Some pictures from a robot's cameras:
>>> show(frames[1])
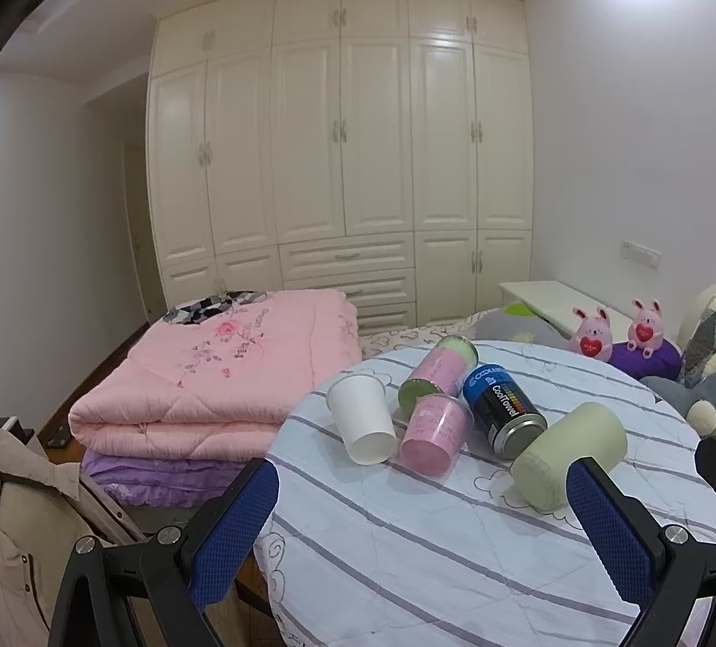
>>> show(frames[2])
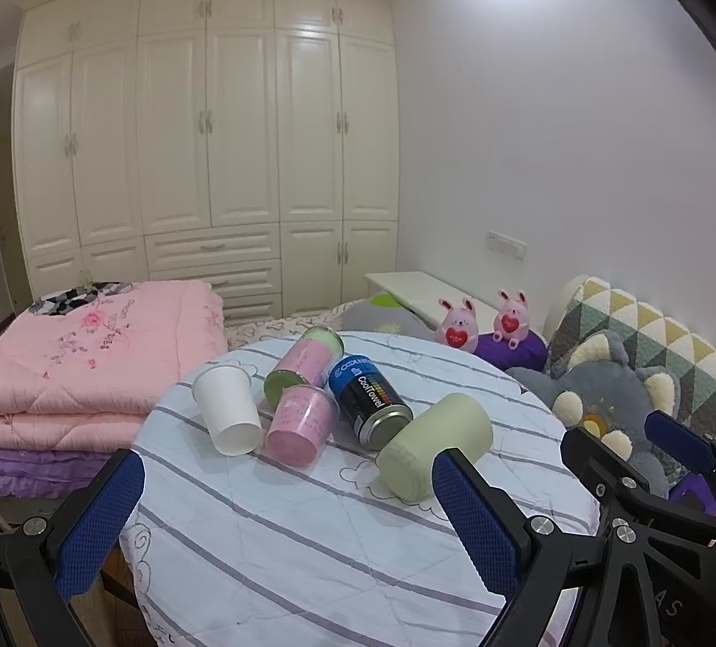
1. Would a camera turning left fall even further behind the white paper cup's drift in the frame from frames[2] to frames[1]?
yes
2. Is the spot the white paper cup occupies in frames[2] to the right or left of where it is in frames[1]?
left
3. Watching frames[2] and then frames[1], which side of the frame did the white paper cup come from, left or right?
left
